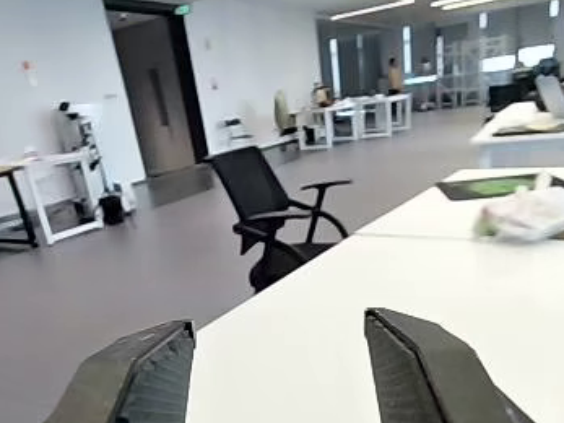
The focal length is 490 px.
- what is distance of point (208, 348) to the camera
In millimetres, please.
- Approximately 584 mm.
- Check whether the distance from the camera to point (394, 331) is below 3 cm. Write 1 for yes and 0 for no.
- 0
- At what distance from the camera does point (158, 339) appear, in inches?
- Approximately 3.1 in.
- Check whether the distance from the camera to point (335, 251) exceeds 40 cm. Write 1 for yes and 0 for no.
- 1
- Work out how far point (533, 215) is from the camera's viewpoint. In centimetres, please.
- It's roughly 90.5 cm from the lens.
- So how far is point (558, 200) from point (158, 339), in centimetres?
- ~102.8 cm
